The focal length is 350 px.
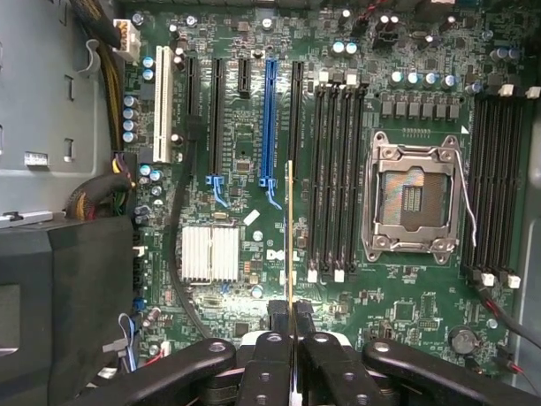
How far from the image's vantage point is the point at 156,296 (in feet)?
0.936

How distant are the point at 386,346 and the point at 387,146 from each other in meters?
0.199

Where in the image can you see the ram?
[291,231]

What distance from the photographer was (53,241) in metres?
0.168

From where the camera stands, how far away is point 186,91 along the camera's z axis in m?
0.269

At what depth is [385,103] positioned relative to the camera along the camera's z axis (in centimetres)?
26.9

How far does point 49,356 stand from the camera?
168 mm

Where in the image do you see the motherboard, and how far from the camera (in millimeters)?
[414, 318], 283 millimeters

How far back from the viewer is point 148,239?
282mm

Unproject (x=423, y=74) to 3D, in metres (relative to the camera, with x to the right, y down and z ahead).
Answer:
(0.120, -0.100, 0.271)

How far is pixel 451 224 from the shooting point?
0.900ft

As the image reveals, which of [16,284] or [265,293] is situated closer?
[16,284]

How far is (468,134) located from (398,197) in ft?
0.246

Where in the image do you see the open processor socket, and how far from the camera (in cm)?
(412, 199), 27.4 cm

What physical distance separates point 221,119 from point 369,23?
0.136 metres

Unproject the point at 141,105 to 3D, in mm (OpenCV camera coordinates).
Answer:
(-101, -76, 274)

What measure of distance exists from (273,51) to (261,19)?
2.6 centimetres

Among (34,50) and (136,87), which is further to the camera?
(136,87)

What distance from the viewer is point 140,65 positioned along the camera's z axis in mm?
273

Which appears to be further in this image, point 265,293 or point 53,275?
point 265,293
